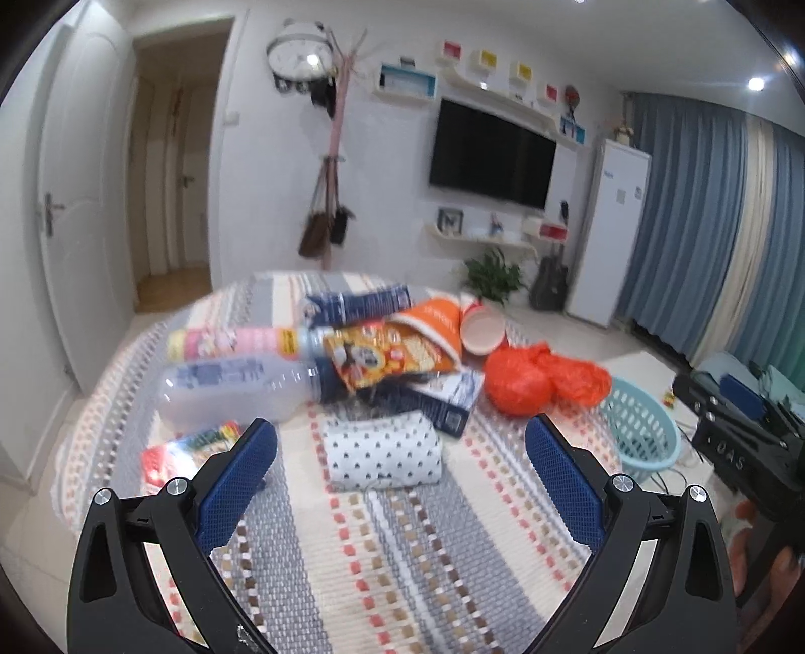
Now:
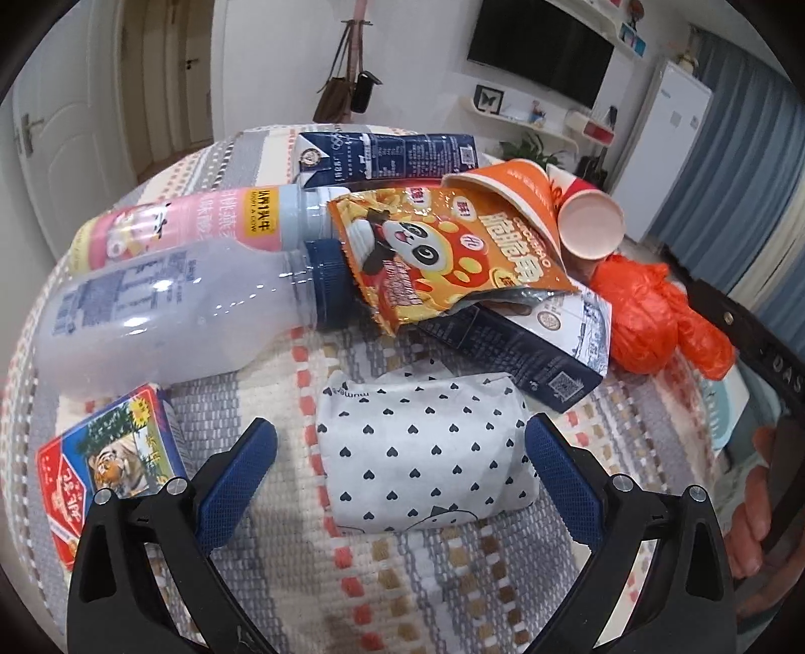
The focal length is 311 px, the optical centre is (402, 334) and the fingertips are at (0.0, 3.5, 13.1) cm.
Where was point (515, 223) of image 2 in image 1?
[422, 341]
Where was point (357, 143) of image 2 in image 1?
[336, 301]
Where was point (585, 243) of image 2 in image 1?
[480, 342]
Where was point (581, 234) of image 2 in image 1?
[477, 337]
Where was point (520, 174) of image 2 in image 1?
[433, 309]
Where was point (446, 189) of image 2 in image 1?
[384, 326]
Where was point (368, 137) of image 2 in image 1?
[342, 297]
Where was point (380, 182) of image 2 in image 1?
[350, 324]
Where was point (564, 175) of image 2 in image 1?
[467, 301]
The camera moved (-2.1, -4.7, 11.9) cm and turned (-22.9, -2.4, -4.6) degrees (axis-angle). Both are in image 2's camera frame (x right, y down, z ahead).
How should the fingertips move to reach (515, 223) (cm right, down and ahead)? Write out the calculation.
Same point in image 1: (422, 341)
Lens distortion: too large to triangulate
Estimated depth ≈ 13.6 cm
Right of the camera ≈ 5.4 cm
Down from the camera ≈ -5.4 cm
Offset = (right, down, depth) - fingertips = (5.4, -5.4, 13.6) - (0.0, 3.5, 13.1) = (5.4, -8.9, 0.5) cm
Between the fingers? no
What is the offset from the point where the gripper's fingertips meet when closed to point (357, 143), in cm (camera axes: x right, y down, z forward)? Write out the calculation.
Same point in image 1: (336, 301)
Lens distortion: too large to triangulate
Estimated depth ≈ 13.9 cm
Right of the camera ≈ -2.4 cm
Down from the camera ≈ -10.0 cm
Offset = (right, down, depth) - fingertips = (-2.4, -10.0, 13.9) - (0.0, 3.5, 13.1) = (-2.4, -13.5, 0.8) cm
Between the fingers? no
